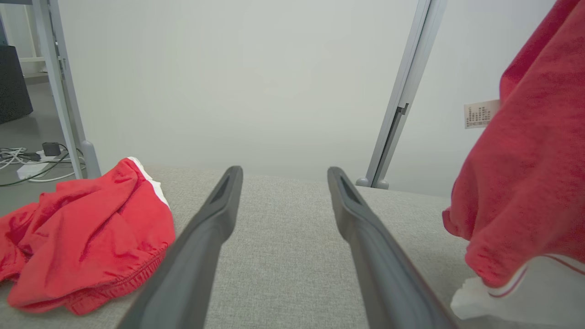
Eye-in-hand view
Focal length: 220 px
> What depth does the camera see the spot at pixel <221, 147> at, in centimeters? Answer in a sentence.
The camera is separated from the spot at pixel <221, 147> by 73.7 cm.
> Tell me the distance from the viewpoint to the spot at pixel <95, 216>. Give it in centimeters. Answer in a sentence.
Seen from the camera, the spot at pixel <95, 216> lies at a depth of 24.5 cm.
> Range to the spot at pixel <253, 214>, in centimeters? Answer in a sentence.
The distance between the lens and the spot at pixel <253, 214> is 33.3 cm.
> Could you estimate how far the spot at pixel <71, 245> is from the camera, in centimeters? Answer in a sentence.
The spot at pixel <71, 245> has a depth from the camera of 20.9 cm.
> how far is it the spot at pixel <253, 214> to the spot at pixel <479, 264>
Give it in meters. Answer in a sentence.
The spot at pixel <479, 264> lies at a distance from the spot at pixel <253, 214> of about 0.260 m.
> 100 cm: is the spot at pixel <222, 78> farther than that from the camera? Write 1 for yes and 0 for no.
0
